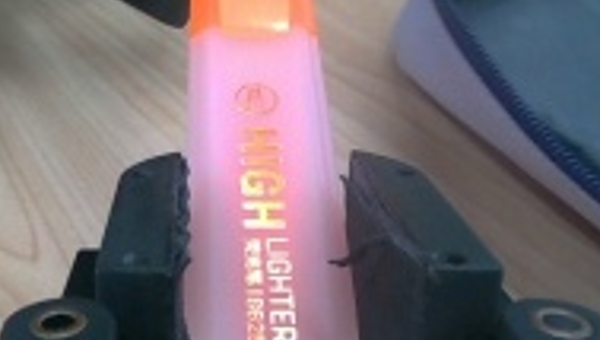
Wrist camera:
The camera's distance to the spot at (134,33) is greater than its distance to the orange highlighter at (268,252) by 154 millimeters.
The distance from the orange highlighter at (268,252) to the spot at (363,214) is 14 millimeters.
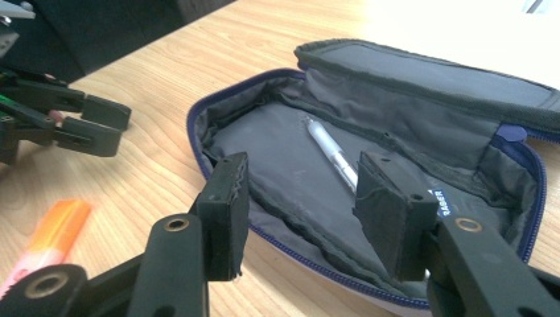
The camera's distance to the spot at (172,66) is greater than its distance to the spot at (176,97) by 52 millimeters.
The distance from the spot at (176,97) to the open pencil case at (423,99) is 245 millimeters.
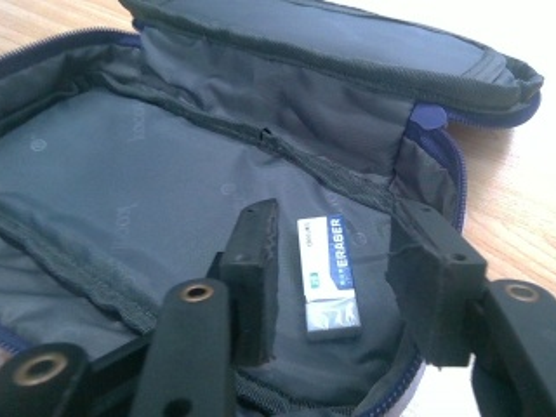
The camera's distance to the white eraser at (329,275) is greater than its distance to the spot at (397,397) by 58 millimeters.
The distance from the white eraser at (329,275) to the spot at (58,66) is 172 millimeters.
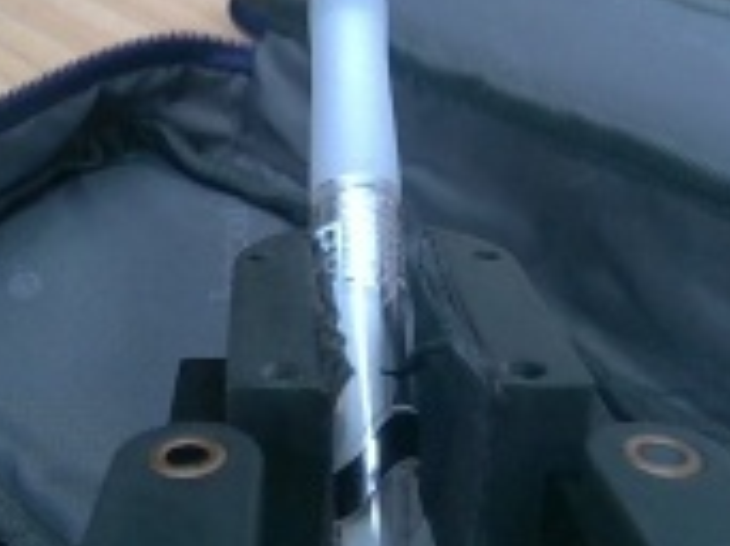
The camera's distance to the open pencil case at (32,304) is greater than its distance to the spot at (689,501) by 125 millimeters.
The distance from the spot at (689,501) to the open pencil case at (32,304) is 157 millimeters.
